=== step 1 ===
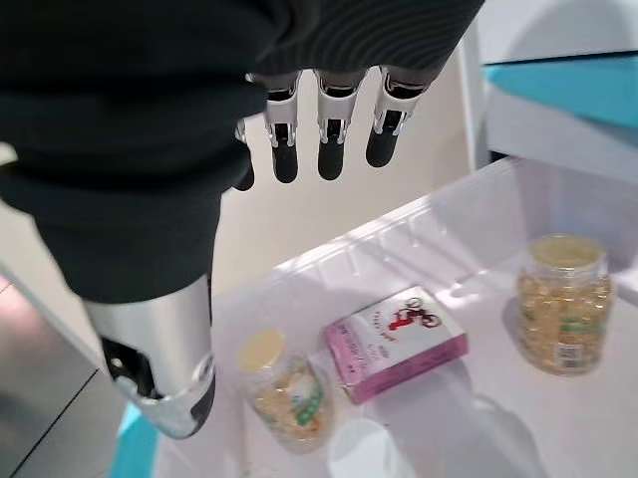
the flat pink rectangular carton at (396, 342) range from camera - 10 inches.
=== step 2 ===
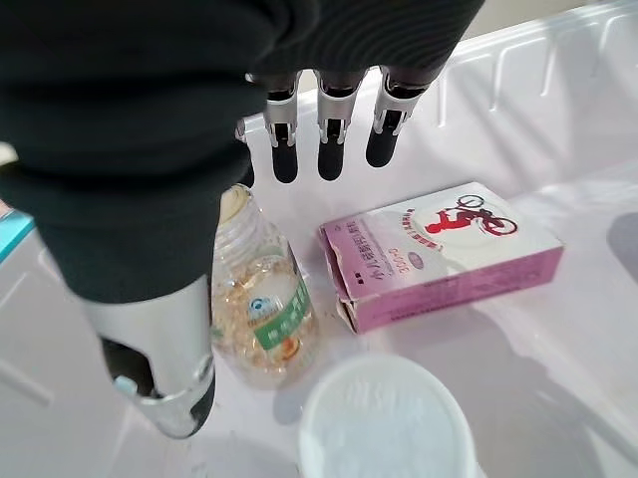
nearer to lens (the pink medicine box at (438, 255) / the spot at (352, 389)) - The spot at (352, 389).
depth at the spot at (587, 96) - 7 inches.
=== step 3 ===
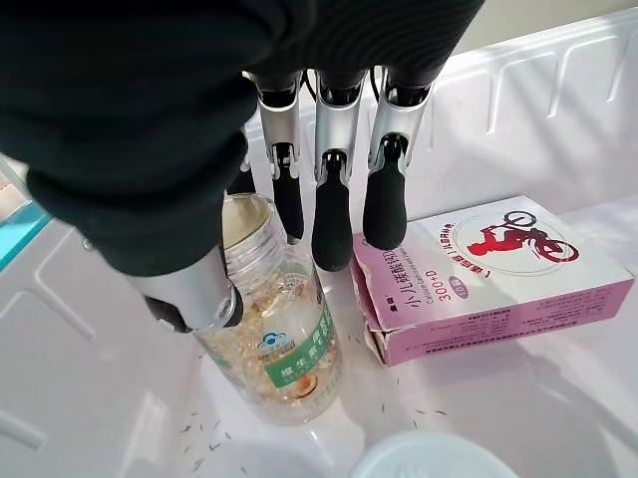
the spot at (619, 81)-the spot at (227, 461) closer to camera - The spot at (227, 461).
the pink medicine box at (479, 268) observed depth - 6 inches.
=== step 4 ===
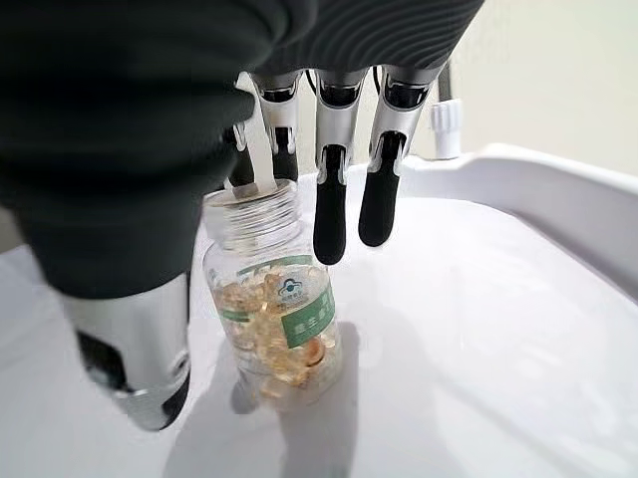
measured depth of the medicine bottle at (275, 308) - 5 inches.
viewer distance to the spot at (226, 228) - 5 inches.
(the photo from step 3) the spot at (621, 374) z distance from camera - 5 inches.
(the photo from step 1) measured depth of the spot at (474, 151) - 13 inches.
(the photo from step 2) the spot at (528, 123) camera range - 7 inches.
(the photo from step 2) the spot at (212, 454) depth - 5 inches.
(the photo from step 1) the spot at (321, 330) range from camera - 12 inches.
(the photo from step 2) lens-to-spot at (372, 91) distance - 7 inches.
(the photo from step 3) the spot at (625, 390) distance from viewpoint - 4 inches.
